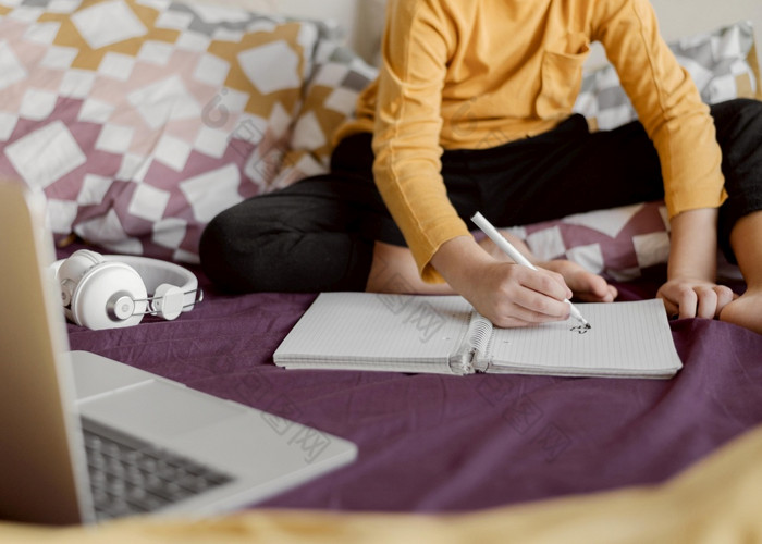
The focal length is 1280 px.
what length is the spiral notebook
Give it in centimetres.
Answer: 38
Find the true width of the white pen. Give it in centimetres.
Answer: 1
Give an estimate of the overall length of the white pen. Give it in centimetres.
Answer: 17
